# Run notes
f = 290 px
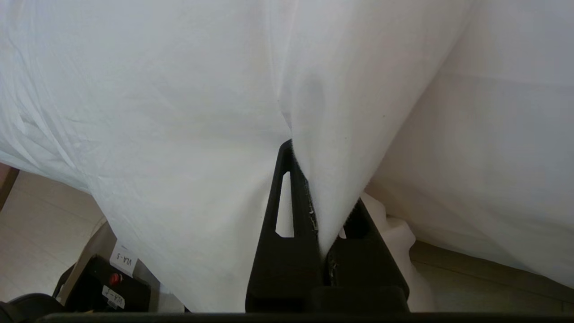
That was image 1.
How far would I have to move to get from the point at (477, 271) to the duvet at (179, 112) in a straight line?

64.1 centimeters

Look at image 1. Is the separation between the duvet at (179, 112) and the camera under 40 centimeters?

yes

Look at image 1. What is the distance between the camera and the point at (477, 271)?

56.6 centimeters

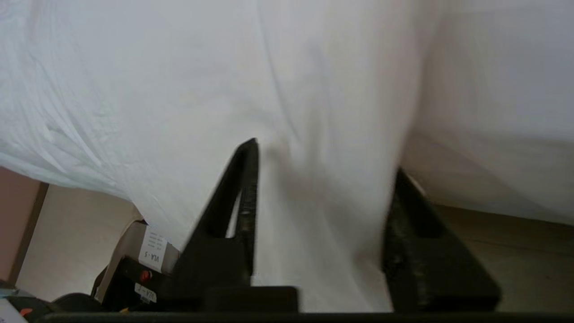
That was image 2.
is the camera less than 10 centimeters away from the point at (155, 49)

no

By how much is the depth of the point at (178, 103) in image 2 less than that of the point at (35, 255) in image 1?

128.0 centimeters

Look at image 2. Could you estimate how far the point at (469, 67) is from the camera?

13.2 centimeters

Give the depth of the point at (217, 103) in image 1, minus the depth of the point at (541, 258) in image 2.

-35.8 centimeters

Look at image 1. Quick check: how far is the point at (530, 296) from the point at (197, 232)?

63.8 centimeters

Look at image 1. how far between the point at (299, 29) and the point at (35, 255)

194.9 centimeters

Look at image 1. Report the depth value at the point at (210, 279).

18.6 centimeters

